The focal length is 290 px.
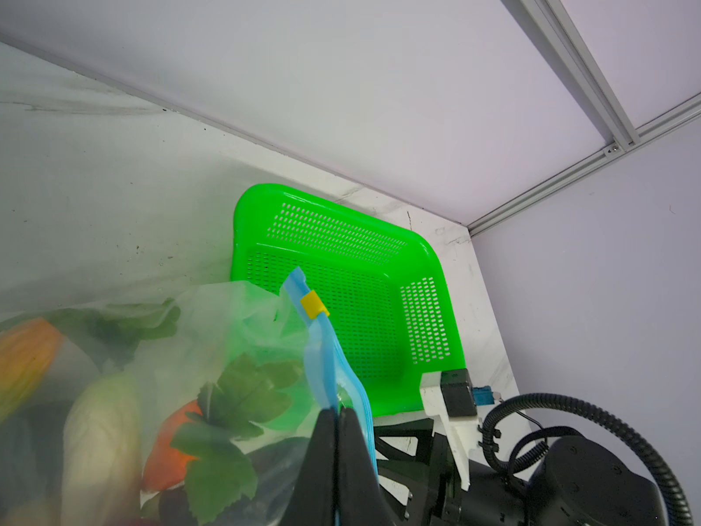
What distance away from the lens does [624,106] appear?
1.949 feet

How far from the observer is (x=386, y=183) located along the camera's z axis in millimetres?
691

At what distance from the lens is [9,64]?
322 mm

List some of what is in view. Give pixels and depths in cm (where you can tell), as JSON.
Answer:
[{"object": "yellow slider", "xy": [313, 306], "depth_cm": 12.0}, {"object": "light blue zipper", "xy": [325, 360], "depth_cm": 10.3}, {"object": "green perforated basket", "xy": [244, 218], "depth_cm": 32.9}, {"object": "food", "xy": [107, 433]}]

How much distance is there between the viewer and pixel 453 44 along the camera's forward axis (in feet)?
1.45

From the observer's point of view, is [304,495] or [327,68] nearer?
[304,495]

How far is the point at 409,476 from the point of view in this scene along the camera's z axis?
0.28 metres

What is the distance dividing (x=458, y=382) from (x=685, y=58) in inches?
26.93

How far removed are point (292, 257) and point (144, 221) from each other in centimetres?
19.9

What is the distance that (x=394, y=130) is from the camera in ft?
1.85

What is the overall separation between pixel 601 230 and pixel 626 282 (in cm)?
11.9

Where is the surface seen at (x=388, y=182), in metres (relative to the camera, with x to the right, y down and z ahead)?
(0.086, -0.175, 0.692)

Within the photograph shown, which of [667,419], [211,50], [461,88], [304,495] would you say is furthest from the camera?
[667,419]

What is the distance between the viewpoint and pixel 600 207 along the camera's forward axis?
2.356 ft

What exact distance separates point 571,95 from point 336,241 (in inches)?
19.83

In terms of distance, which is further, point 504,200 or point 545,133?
point 504,200

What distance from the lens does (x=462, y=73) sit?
1.587 feet

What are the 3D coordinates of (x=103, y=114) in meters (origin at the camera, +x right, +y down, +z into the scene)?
(-0.321, -0.180, 0.368)
